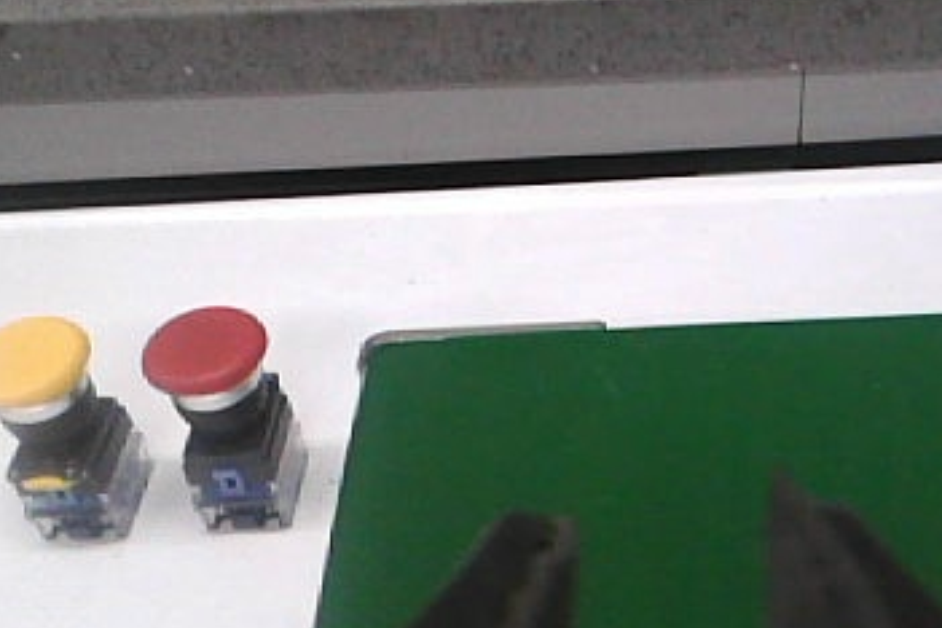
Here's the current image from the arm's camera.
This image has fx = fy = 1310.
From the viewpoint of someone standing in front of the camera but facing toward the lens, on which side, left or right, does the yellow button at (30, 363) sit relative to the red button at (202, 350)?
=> right
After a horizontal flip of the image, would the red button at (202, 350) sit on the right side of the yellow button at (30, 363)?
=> no
